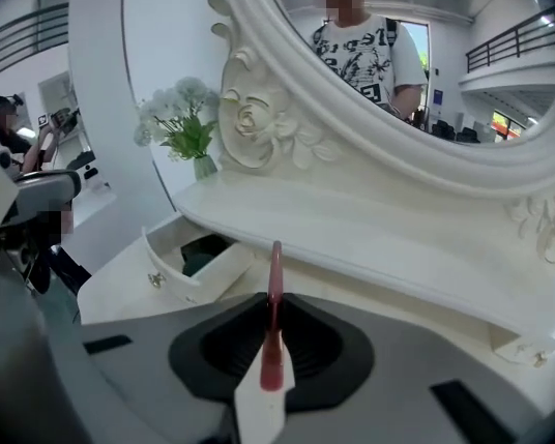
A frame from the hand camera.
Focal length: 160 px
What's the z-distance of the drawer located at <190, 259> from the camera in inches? 7.5
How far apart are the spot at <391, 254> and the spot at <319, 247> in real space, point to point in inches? 2.7
